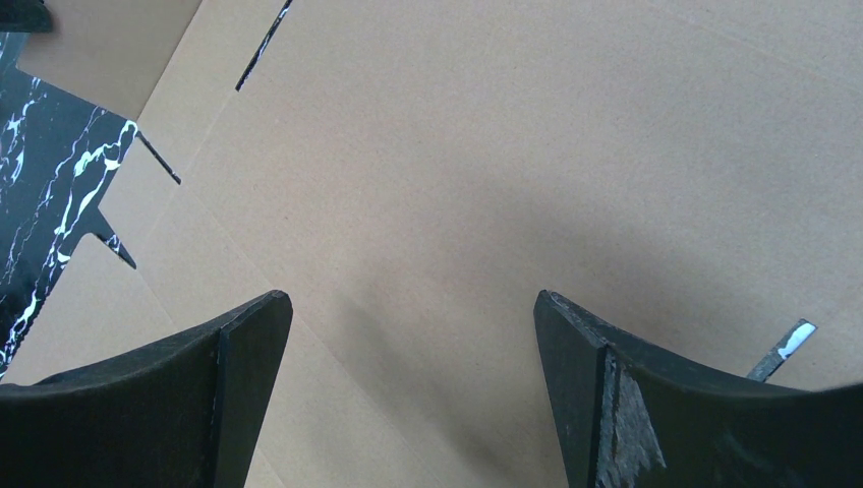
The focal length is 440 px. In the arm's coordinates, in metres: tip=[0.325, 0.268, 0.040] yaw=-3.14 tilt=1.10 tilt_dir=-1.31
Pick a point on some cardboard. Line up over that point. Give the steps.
Cardboard: pixel (459, 157)
Where the gripper would land: (440, 303)
Gap right in the picture ≈ 0.009 m
Gap up in the picture ≈ 0.058 m
Picture right, in the arm's axes = (cos(yaw), sin(yaw)) = (cos(-3.14), sin(-3.14)) = (-1.000, -0.002)
Picture up, in the arm's axes = (-sin(yaw), cos(yaw)) = (0.002, -1.000)
Move = gap right * picture right + gap up * picture up = 0.009 * (-1.000, -0.002) + 0.058 * (0.002, -1.000) = (-0.009, -0.058) m
Target = tip + move = (0.325, 0.268) + (-0.009, -0.058) = (0.316, 0.210) m
Length of the move = sqrt((-0.009)^2 + (-0.058)^2) = 0.059 m
Lined up to begin with (within 0.02 m)? 0.059 >= 0.02, so no
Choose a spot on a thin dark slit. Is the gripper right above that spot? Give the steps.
Thin dark slit: pixel (141, 137)
Where the gripper would land: (440, 303)
Gap right in the picture ≈ -0.199 m
Gap up in the picture ≈ 0.106 m
Picture right, in the arm's axes = (cos(yaw), sin(yaw)) = (cos(-3.14), sin(-3.14)) = (-1.000, -0.002)
Picture up, in the arm's axes = (-sin(yaw), cos(yaw)) = (0.002, -1.000)
Move = gap right * picture right + gap up * picture up = -0.199 * (-1.000, -0.002) + 0.106 * (0.002, -1.000) = (0.199, -0.106) m
Target = tip + move = (0.325, 0.268) + (0.199, -0.106) = (0.524, 0.162) m
Length of the move = sqrt(0.199^2 + (-0.106)^2) = 0.225 m
Lined up (within 0.02 m)? 0.225 >= 0.02, so no
